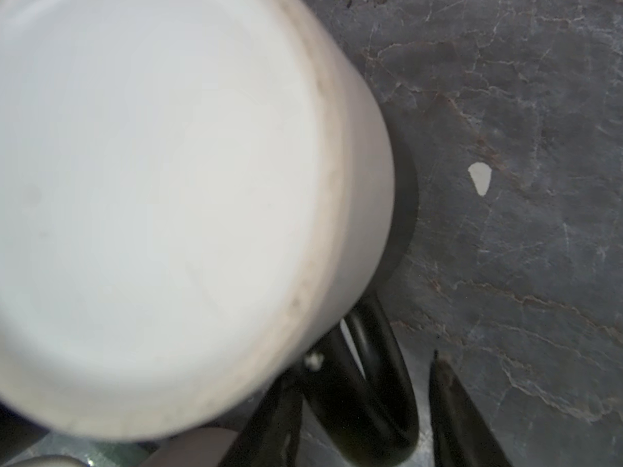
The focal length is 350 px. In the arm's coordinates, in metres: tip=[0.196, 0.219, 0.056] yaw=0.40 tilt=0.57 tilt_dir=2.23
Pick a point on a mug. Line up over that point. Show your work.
Mug: at (152, 170)
Spot straight below the gripper: (358, 385)
Gap right in the picture ≈ -0.022 m
Gap up in the picture ≈ 0.050 m
Picture right, in the arm's axes = (cos(yaw), sin(yaw)) = (cos(0.40), sin(0.40)) = (0.921, 0.389)
Picture up, in the arm's axes = (-sin(yaw), cos(yaw)) = (-0.389, 0.921)
Move = gap right × picture right + gap up × picture up = -0.022 × (0.921, 0.389) + 0.050 × (-0.389, 0.921) = (-0.040, 0.037) m
New position = tip + move = (0.196, 0.219) + (-0.040, 0.037) = (0.156, 0.256) m
Length of the move = √((-0.040)² + 0.037²) = 0.054 m
Lined up already (within 0.02 m)? 0.054 ≥ 0.02, so no
